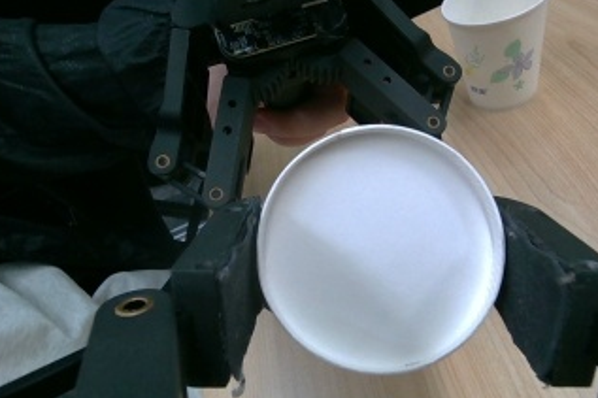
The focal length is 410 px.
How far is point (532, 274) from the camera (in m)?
0.077
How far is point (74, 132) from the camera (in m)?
0.266
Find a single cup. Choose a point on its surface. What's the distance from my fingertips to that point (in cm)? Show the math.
Where the fingertips would meet: at (372, 236), depth ≈ 11.2 cm
Single cup: at (497, 36), depth ≈ 27.0 cm
Ahead = object depth - fingertip depth = 27.0 - 11.2 = 15.8 cm
Right of the fingertips ≈ 9.5 cm
Down from the fingertips ≈ -12.1 cm
Straight-line distance = √(ahead² + right² + down²) = √(15.8² + 9.5² + (-12.1)²) = 22.1 cm
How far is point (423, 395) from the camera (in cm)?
21.0
